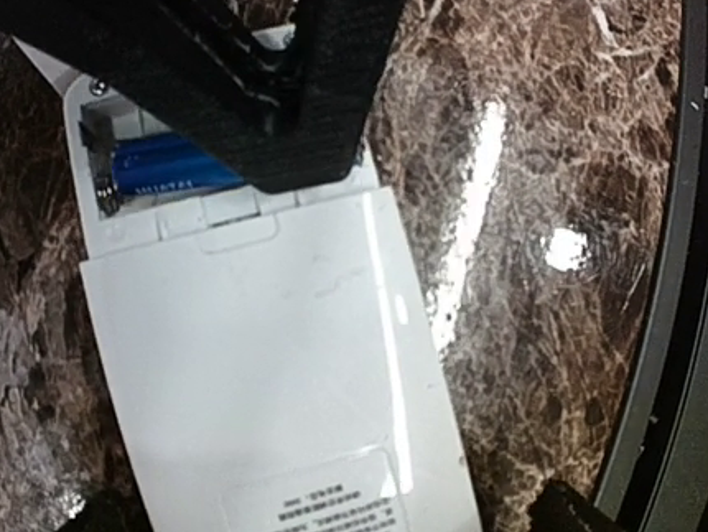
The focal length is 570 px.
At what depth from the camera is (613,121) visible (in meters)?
0.12

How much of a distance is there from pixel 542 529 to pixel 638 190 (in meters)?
0.08

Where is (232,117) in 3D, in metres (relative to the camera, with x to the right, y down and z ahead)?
(-0.016, -0.019, 0.071)

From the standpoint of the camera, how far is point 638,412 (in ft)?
0.39

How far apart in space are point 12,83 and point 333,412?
0.09 metres

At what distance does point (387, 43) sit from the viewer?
6.2 centimetres

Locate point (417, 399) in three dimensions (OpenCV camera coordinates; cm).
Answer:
(1.1, 2.2, 9.2)

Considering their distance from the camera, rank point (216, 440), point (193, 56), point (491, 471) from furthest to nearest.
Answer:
point (491, 471)
point (216, 440)
point (193, 56)

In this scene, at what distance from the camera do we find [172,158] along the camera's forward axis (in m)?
0.09

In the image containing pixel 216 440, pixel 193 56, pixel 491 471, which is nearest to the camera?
pixel 193 56

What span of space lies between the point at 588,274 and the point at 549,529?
5.9 cm

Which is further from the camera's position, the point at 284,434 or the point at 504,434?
the point at 504,434

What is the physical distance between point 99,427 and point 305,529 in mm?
44

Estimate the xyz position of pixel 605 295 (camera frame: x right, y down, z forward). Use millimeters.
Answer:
(56, 7, 119)

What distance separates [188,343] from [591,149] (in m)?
0.10

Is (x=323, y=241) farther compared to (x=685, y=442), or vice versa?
(x=685, y=442)

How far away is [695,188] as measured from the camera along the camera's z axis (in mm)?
126

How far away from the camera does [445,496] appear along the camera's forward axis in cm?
9.4

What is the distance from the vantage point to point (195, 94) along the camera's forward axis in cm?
6.5

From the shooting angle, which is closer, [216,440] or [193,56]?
[193,56]

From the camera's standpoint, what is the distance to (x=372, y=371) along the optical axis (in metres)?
0.09

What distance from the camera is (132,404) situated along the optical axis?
84 millimetres

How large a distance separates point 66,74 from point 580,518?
12.0 cm
